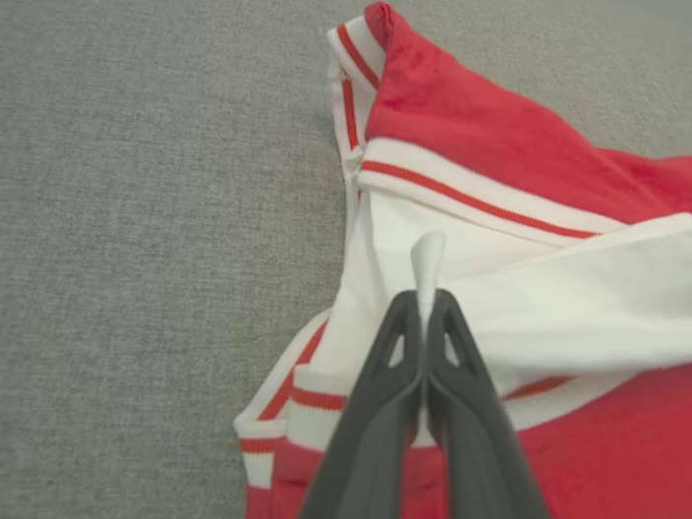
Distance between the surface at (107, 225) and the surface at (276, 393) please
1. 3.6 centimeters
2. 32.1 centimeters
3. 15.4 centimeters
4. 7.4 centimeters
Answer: 4.
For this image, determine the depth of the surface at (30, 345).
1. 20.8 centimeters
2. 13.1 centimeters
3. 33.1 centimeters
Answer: 2.
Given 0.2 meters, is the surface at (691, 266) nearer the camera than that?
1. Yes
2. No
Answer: 1.
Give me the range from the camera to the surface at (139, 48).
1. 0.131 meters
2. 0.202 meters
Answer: 2.
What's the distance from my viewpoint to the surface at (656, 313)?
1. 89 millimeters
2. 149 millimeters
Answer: 2.
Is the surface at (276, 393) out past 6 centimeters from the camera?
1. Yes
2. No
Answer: 1.
